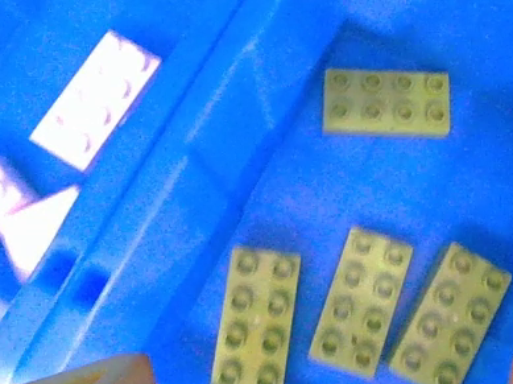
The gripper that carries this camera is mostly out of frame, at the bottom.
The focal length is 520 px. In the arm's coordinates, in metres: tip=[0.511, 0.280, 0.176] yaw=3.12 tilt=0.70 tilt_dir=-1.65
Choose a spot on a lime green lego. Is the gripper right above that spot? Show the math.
Lime green lego: at (249, 360)
Going straight down, the gripper lands at: (315, 338)
Error right in the picture ~ -0.029 m
Error up in the picture ~ -0.009 m
Picture right, in the arm's axes = (cos(yaw), sin(yaw)) = (cos(3.12), sin(3.12)) = (-1.000, 0.022)
Picture up, in the arm's axes = (-sin(yaw), cos(yaw)) = (-0.022, -1.000)
Move = error right * picture right + error up * picture up = -0.029 * (-1.000, 0.022) + (-0.009) * (-0.022, -1.000) = (0.029, 0.008) m
Goal = tip + move = (0.511, 0.280) + (0.029, 0.008) = (0.540, 0.288) m
Length of the move = sqrt(0.029**2 + 0.008**2) = 0.030 m
Lined up (within 0.02 m)? 0.030 >= 0.02, so no
